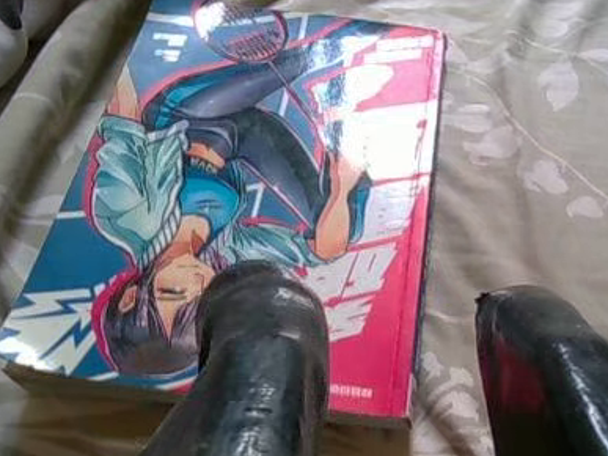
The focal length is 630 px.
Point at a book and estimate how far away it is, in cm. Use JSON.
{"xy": [263, 134], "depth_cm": 29.3}
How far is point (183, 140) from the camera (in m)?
0.286
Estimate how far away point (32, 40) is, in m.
0.308
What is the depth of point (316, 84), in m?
0.310
